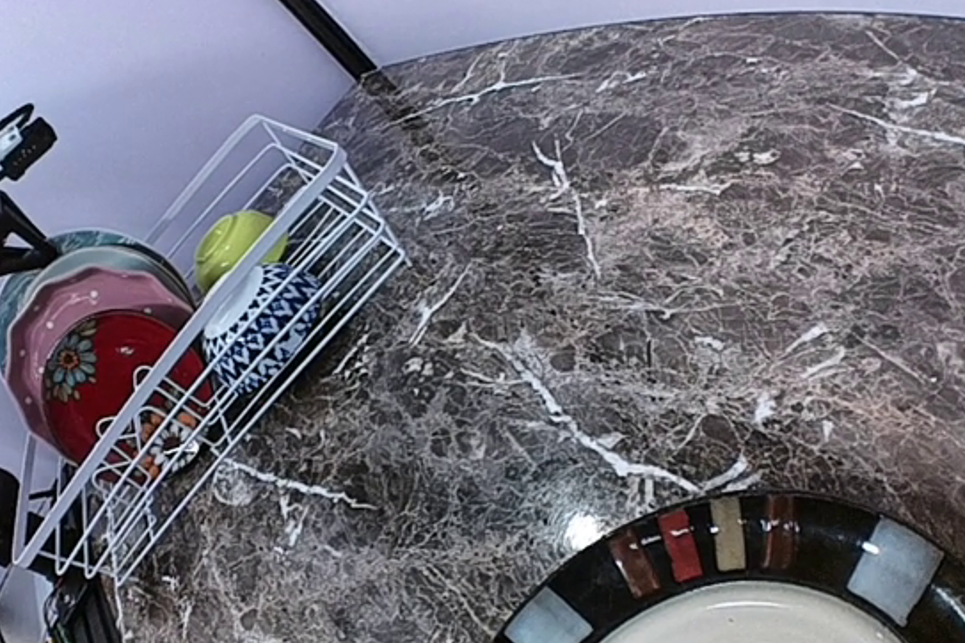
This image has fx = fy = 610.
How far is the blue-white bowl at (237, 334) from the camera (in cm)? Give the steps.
Actual size ≈ 10.5 cm
Edges: (217, 376), (308, 273)
Size in pixels = sqrt((308 - 217)^2 + (376 - 273)^2) = 137 px
Depth = focal length * actual size / size in pixels = 610 * 10.5 / 137 = 46.8 cm
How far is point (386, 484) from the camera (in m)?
0.36
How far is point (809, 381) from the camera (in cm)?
22.9
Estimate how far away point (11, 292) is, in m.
0.46
